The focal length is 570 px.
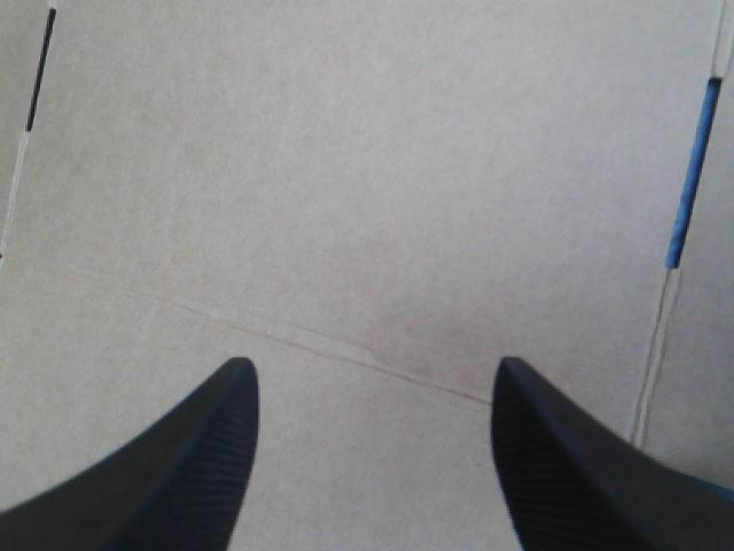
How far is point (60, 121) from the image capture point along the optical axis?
26.4 centimetres

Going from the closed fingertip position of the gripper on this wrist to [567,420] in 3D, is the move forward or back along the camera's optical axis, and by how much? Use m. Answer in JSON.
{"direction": "back", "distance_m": 0.031}

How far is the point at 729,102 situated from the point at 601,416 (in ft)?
0.35

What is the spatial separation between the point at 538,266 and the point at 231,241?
12.1cm

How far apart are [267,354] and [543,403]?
0.480ft

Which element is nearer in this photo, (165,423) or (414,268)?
(165,423)

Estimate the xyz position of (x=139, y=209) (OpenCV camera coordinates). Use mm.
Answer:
(-99, -17, 248)

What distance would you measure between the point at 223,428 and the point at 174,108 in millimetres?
182

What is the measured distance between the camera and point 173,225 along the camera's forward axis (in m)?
0.24

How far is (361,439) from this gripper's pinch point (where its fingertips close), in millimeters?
95

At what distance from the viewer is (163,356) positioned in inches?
9.50

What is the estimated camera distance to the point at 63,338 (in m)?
0.26

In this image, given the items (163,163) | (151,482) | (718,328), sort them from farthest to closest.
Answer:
(163,163) → (718,328) → (151,482)

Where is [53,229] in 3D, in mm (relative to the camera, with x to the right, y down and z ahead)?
(-144, -9, 263)

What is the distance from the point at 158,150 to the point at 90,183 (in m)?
0.04

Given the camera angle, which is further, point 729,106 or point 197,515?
point 729,106

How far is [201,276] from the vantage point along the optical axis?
0.778 ft

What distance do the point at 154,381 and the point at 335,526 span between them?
97 mm

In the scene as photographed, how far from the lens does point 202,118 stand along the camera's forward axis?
240 millimetres

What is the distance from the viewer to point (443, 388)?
201mm

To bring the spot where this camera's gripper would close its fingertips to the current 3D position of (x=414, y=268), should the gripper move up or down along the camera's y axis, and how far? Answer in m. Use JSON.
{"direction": "up", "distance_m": 0.025}

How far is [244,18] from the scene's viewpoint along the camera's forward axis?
0.24 m

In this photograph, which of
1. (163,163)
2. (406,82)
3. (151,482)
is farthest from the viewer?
(163,163)

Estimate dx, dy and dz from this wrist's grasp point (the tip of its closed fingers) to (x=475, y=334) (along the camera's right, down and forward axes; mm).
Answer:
(37, -2, 76)

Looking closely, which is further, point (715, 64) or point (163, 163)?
point (163, 163)

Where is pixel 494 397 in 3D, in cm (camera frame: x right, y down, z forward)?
(2.7, 3.2, 12.1)

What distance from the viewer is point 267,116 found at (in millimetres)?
230
